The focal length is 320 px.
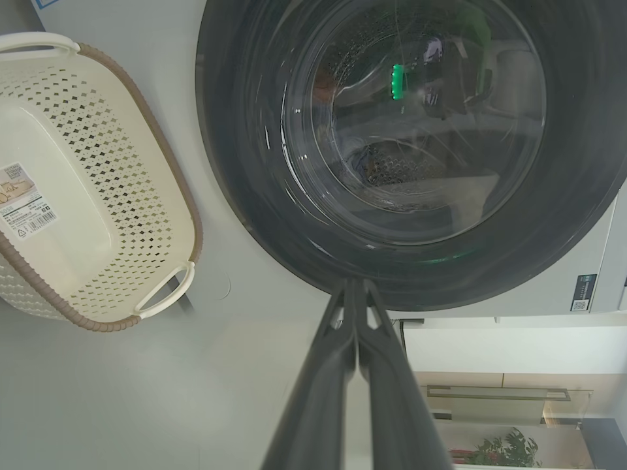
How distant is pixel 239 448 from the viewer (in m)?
0.730

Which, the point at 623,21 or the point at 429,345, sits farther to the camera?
the point at 429,345

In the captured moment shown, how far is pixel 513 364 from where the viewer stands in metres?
3.009

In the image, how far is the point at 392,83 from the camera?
1.166 ft

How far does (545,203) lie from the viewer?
0.322m

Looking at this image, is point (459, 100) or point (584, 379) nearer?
point (459, 100)

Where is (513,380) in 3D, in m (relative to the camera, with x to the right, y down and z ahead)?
(2.046, 1.502, 3.100)

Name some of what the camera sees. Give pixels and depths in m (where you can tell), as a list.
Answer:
- door (582, 164): 0.289 m
- clothes (371, 166)
- basket (178, 195): 0.456 m

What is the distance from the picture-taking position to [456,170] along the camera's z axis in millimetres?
372

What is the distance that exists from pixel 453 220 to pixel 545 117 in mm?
146

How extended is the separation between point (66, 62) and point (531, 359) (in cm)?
374.9

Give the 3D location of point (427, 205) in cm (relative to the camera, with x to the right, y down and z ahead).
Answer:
(14.6, -3.5, 39.7)

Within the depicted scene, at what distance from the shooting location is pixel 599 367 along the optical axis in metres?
2.687

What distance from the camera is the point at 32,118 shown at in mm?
406

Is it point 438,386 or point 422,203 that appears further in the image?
point 438,386

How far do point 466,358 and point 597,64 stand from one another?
3504 millimetres

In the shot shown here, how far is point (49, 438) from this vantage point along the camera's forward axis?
0.397m

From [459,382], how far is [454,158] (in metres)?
3.736
